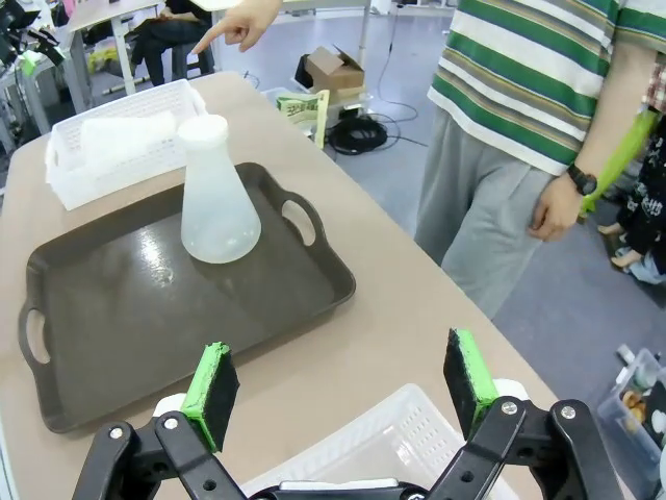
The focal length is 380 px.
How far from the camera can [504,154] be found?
603 millimetres

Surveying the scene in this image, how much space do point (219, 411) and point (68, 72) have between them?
2348mm

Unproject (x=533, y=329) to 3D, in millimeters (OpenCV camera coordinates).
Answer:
(844, 295, 1433)

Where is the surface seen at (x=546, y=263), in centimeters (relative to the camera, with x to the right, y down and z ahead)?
(105.6, 1.5, 167.6)

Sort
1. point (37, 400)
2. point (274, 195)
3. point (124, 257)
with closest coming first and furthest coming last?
point (37, 400)
point (124, 257)
point (274, 195)

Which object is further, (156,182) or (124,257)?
(156,182)

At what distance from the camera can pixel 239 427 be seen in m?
0.340

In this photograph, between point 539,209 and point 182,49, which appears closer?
point 539,209

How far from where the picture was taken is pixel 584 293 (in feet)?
5.157

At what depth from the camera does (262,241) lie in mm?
490

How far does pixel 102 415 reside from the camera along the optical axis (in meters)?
0.308

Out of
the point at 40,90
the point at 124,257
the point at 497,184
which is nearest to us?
the point at 124,257

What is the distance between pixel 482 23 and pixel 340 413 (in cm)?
61.3

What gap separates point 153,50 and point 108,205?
2.302 metres

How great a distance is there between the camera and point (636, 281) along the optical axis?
1649mm

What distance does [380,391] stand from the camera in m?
0.376

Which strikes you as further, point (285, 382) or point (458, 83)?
point (458, 83)

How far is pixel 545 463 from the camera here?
81mm

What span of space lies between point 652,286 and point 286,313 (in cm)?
225.8

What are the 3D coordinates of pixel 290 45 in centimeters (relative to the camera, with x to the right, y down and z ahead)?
(-41.5, -204.8, 319.6)

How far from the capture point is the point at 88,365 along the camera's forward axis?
0.356m

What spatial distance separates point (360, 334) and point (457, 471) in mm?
349

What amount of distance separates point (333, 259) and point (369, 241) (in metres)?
0.078
